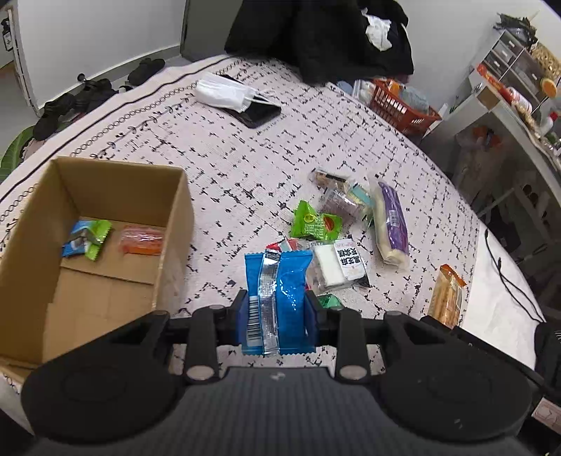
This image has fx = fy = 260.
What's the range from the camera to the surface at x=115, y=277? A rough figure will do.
23 centimetres.

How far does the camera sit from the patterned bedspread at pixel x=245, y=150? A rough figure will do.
36 centimetres.

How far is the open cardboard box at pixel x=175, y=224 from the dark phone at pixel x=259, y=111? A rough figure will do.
29 centimetres.

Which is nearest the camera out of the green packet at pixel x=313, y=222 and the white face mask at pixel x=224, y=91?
The green packet.

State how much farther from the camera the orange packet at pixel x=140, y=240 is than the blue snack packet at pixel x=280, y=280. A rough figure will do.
10 centimetres.

